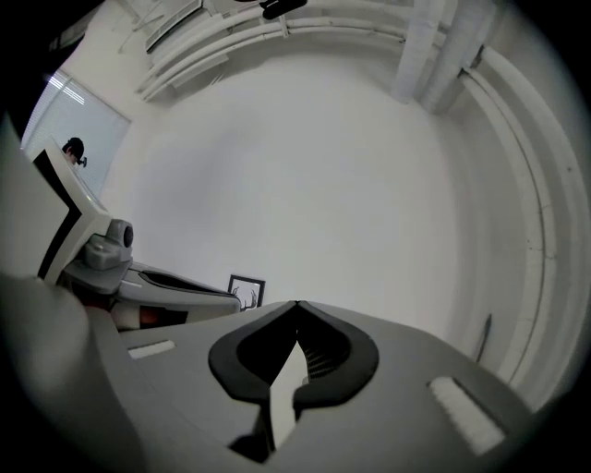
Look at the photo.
Question: depth from camera for the spot at <265, 269>
Answer: Looks like 527 millimeters.

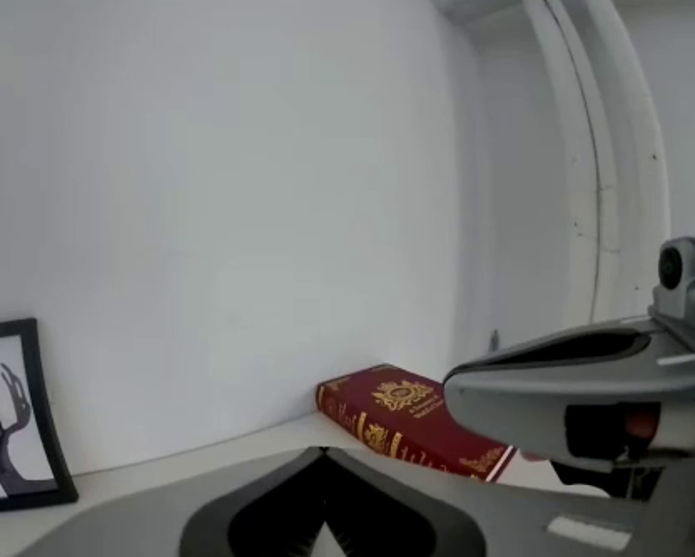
Question: depth from camera for the spot at <156, 310>
Answer: Looks like 239 millimeters.

